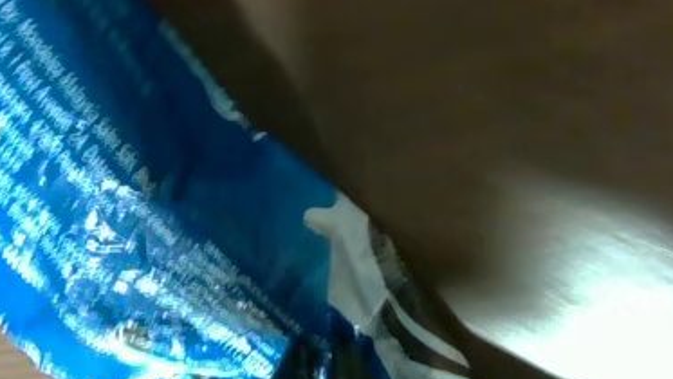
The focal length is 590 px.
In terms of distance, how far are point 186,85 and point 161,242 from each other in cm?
2.4

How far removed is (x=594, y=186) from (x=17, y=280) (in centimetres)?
8.7

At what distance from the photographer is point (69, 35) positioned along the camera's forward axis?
0.256ft

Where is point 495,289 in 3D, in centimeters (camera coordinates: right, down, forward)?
(2.5, 1.6, 9.4)

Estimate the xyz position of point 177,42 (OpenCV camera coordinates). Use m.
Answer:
(-0.025, -0.023, 0.090)

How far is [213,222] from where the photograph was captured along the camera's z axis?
0.279 ft

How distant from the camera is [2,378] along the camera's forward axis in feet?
0.47

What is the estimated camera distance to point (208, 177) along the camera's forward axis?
3.39 inches

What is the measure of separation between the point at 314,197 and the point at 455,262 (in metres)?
0.03

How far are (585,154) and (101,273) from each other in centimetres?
7.1

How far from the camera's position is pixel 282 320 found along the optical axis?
8.6 centimetres

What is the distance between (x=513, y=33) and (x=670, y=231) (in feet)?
0.12

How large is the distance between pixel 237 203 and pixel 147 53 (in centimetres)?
2.6

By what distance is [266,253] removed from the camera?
8.7 cm

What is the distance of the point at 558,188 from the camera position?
0.09 m

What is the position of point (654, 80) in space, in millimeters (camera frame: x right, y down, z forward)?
(41, -14, 76)

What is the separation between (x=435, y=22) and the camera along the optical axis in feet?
0.27

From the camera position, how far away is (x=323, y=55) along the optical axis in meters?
0.09
